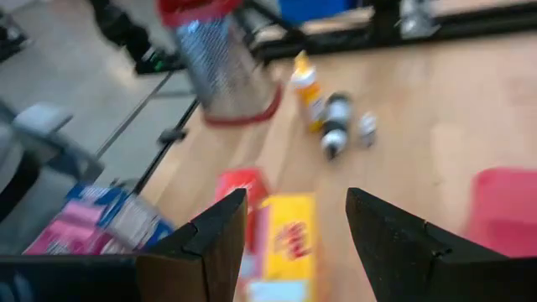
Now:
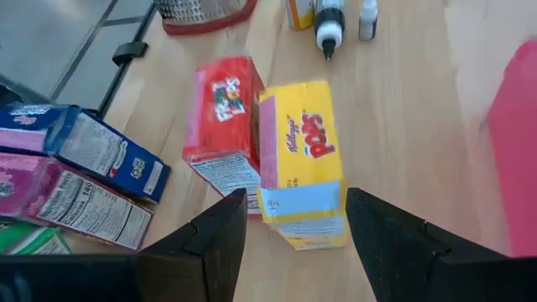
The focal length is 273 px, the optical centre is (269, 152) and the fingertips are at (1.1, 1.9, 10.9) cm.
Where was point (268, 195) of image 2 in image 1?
[252, 286]
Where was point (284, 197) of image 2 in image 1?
[265, 289]
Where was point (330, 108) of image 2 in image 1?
[310, 219]
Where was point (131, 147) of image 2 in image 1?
[160, 223]
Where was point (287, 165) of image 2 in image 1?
[272, 261]
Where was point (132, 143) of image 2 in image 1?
[162, 219]
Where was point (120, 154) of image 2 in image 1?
[151, 229]
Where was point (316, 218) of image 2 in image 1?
out of view
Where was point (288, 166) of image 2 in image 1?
[273, 262]
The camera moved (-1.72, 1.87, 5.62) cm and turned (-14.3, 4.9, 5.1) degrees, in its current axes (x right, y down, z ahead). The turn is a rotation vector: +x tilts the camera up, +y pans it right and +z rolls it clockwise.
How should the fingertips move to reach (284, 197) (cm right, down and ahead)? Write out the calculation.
Same point in image 1: (265, 289)
Lens distortion: small
Without the rotation = (265, 289) rotated by (14.3, -4.9, -5.1) degrees = (251, 213)
Disparity in x = 251 - 284 = -33 px
Pixels from centre = 251 - 269 = -18 px
Depth = (focal length × move right - pixels from centre × move ahead) / disparity = (273 × (-1.72) - (-18) × 5.62) / (-33) = (-469.56 - (-101.16)) / (-33) = -368.4 / (-33) = 11.2 cm
Right of the camera = (x - centre x) × depth / focal length = (284 - 269) × 11.2 / 273 = 0.6 cm
Down from the camera = (y - centre y) × depth / focal length = (197 - 152) × 11.2 / 273 = 1.8 cm
From the fingertips = (right, down, depth) - fingertips = (0.6, 1.8, 11.2) - (1.1, 1.9, 10.9) = (-0.5, -0.1, 0.3) cm
Would the fingertips close on that exact spot? yes
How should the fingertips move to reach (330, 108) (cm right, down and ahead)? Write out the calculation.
Same point in image 1: (310, 219)
Lens distortion: small
Without the rotation = (310, 219) rotated by (14.3, -4.9, -5.1) degrees = (288, 147)
Disparity in x = 288 - 330 = -42 px
Pixels from centre = 288 - 269 = 19 px
Depth = (focal length × move right - pixels from centre × move ahead) / disparity = (273 × (-1.72) - 19 × 5.62) / (-42) = (-469.56 - 106.78) / (-42) = -576.34 / (-42) = 13.7 cm
Right of the camera = (x - centre x) × depth / focal length = (330 - 269) × 13.7 / 273 = 3.1 cm
Down from the camera = (y - centre y) × depth / focal length = (108 - 152) × 13.7 / 273 = -2.2 cm
From the fingertips = (right, down, depth) - fingertips = (3.1, -2.2, 13.7) - (1.1, 1.9, 10.9) = (2.0, -4.1, 2.8) cm
Would the fingertips close on that exact spot? no
